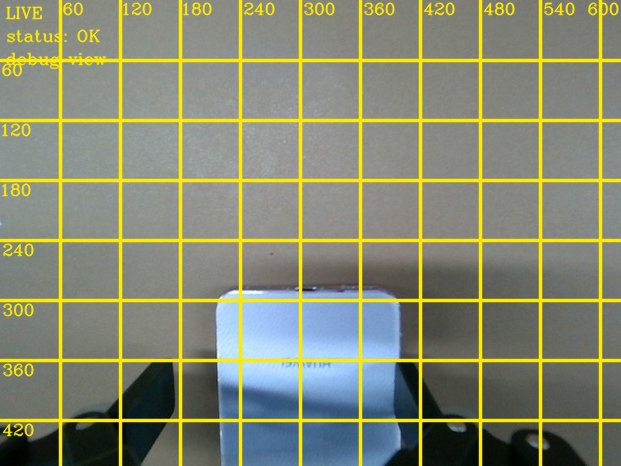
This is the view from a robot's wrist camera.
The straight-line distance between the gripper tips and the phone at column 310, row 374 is 0.017 m.
